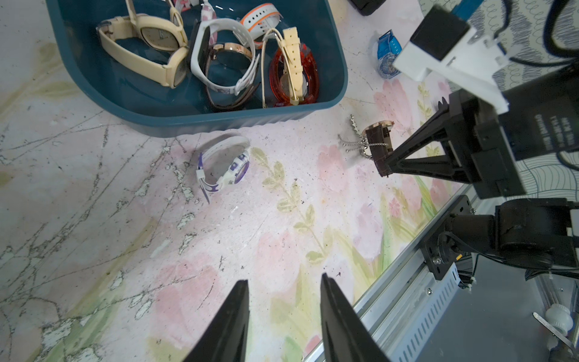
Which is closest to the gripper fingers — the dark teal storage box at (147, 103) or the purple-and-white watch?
The purple-and-white watch
